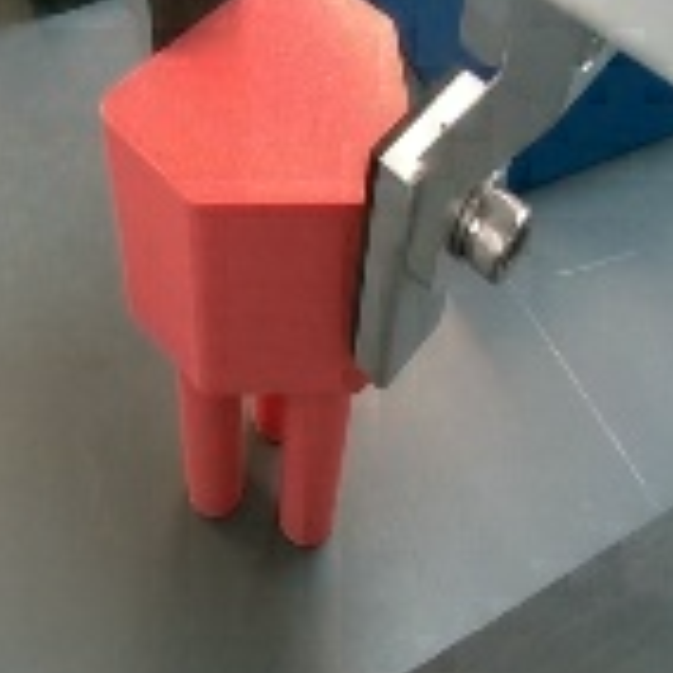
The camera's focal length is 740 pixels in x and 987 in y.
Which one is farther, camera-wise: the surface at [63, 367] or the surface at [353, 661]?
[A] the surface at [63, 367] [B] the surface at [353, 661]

[A] the surface at [63, 367]

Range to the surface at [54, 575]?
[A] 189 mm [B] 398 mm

[A] 189 mm

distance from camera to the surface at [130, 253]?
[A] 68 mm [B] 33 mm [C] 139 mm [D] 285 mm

[C] 139 mm

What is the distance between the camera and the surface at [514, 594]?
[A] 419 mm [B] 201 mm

[B] 201 mm

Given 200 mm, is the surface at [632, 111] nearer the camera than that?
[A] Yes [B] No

[B] No

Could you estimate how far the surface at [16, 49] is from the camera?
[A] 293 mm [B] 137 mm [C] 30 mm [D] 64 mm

[A] 293 mm

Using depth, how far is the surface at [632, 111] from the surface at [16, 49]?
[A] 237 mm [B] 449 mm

[A] 237 mm

